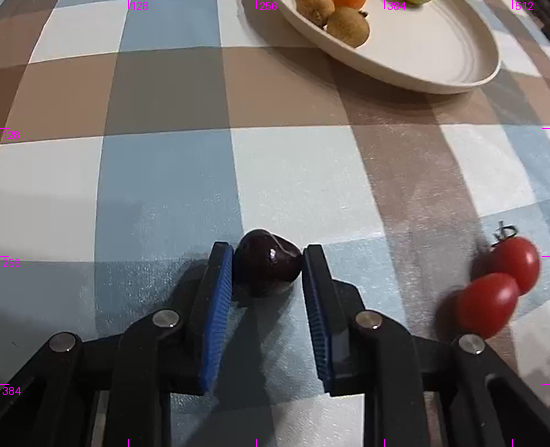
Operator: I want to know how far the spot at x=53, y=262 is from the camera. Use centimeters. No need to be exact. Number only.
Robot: 14
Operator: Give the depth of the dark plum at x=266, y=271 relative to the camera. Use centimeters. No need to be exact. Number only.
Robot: 12
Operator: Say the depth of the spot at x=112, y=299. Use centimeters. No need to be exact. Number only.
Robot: 14
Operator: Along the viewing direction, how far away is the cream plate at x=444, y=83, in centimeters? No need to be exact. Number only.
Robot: 18
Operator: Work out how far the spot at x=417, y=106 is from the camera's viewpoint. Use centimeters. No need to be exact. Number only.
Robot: 21
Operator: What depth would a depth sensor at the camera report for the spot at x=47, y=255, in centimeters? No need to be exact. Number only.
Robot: 14
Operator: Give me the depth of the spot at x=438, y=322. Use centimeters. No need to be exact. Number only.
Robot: 16
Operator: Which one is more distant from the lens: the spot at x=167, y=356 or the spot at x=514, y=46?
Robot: spot at x=514, y=46
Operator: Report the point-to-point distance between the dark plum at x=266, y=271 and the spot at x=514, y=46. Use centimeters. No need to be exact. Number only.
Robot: 40
